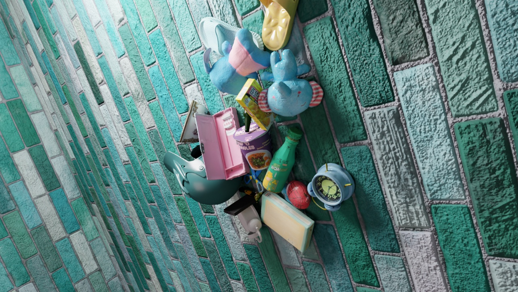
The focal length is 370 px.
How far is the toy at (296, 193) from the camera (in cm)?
116.8
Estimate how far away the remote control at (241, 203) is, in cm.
130.8
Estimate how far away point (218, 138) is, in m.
1.15
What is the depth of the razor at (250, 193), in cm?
132.9
